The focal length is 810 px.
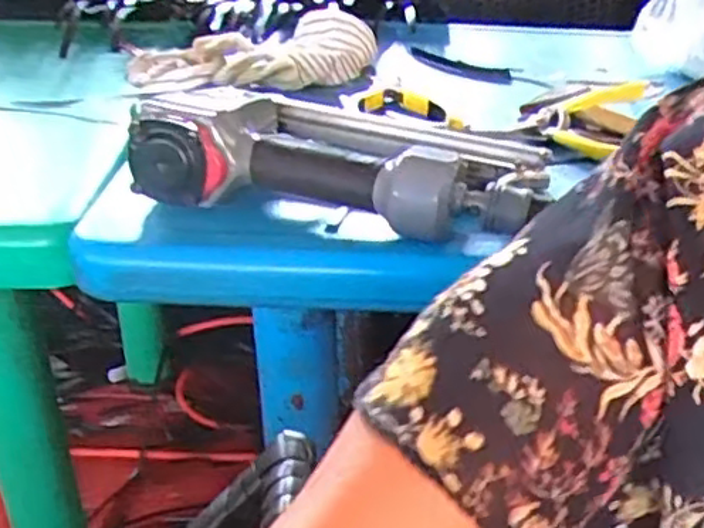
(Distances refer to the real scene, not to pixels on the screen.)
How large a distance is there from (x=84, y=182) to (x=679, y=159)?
0.595 meters

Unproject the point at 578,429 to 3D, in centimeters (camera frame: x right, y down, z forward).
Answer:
(6.4, 4.7, 22.6)

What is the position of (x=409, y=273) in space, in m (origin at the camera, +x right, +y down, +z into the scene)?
(0.034, 0.005, 0.471)

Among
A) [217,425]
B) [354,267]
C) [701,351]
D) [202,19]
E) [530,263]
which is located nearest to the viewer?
[701,351]

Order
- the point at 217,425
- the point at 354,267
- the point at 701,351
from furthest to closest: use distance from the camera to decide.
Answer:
the point at 217,425, the point at 354,267, the point at 701,351

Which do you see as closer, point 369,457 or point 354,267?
point 369,457

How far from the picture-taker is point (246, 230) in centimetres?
49.6

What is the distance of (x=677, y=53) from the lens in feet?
2.800

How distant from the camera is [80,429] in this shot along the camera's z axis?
3.684 feet

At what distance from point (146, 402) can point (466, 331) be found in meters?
1.017

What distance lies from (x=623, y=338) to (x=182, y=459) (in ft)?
3.070

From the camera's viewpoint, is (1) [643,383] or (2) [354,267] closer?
(1) [643,383]

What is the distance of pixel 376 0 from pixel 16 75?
1.337ft

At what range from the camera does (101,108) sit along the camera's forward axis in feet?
2.376

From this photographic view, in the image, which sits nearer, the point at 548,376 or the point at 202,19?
the point at 548,376

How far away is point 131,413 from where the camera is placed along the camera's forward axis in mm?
1151

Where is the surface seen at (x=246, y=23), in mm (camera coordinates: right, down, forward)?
(-124, -283, 960)

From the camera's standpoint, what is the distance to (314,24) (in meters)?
0.834

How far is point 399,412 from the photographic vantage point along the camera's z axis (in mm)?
228

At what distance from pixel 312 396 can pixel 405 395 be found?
1.218ft

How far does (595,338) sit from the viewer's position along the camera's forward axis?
0.742 feet

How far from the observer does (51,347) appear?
121.6 cm

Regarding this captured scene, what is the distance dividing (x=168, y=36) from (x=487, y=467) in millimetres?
948
